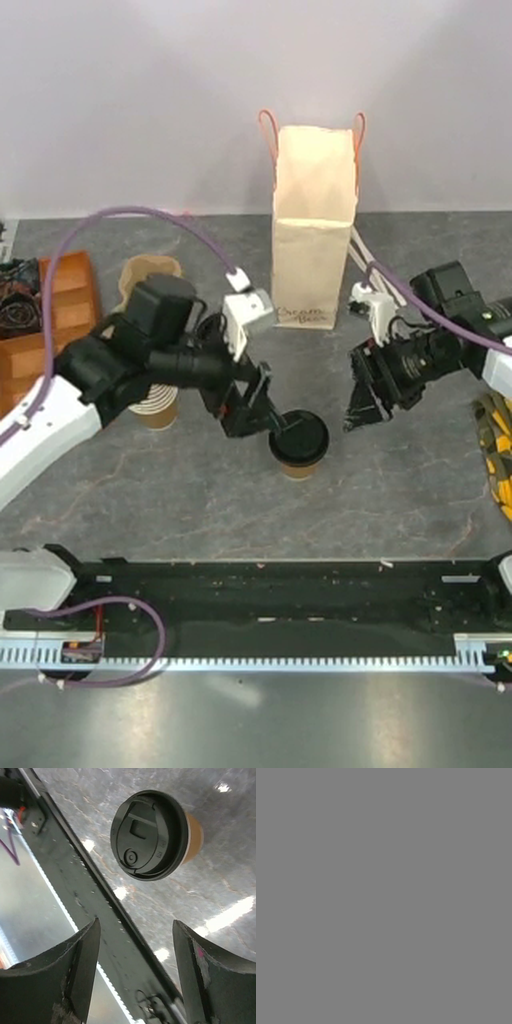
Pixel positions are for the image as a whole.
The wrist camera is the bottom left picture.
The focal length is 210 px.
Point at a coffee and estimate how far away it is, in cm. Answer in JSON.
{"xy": [153, 835], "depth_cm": 19.2}
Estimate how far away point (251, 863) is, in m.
0.249
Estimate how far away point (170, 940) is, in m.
0.335
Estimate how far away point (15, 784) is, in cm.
43.4
